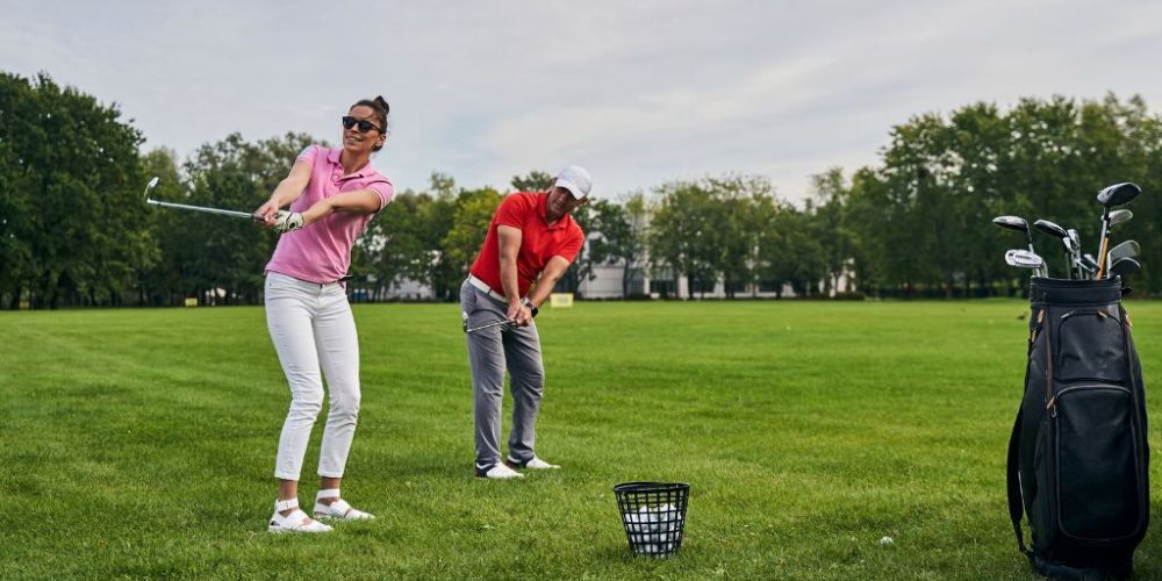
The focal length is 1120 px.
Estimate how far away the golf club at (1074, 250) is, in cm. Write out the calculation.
Edges: (1068, 227), (1079, 278)
True span ≈ 24.5 cm
Span in pixels = √((1079 - 1068)² + (278 - 227)²) = 52 px
Depth = focal length × true span / span in pixels = 1120 × 24.5 / 52 = 527.7 cm
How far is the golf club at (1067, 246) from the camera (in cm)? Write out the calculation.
Edges: (1036, 219), (1076, 278)
True span ≈ 33.8 cm
Span in pixels = √((1076 - 1036)² + (278 - 219)²) = 71 px
Depth = focal length × true span / span in pixels = 1120 × 33.8 / 71 = 533.2 cm
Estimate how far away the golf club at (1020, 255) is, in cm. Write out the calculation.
Edges: (1007, 215), (1033, 276)
True span ≈ 32.8 cm
Span in pixels = √((1033 - 1007)² + (276 - 215)²) = 66 px
Depth = focal length × true span / span in pixels = 1120 × 32.8 / 66 = 556.6 cm
